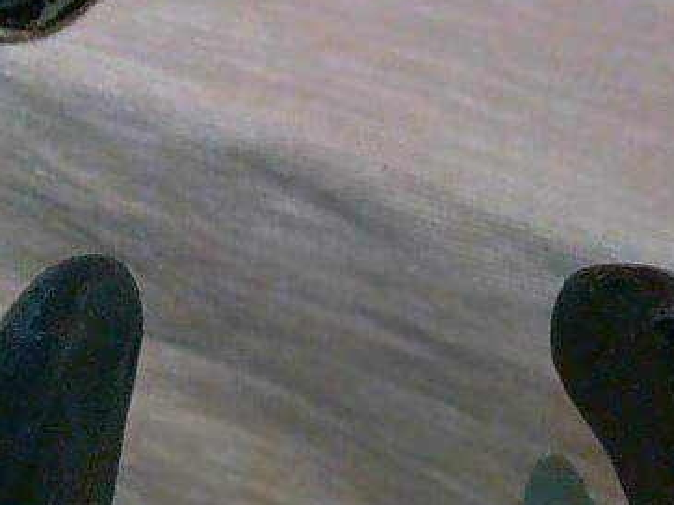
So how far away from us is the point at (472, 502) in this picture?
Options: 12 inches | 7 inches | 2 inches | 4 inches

7 inches

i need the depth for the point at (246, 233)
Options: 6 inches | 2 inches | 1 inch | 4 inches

6 inches

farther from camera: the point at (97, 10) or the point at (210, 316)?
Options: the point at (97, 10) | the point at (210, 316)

the point at (97, 10)

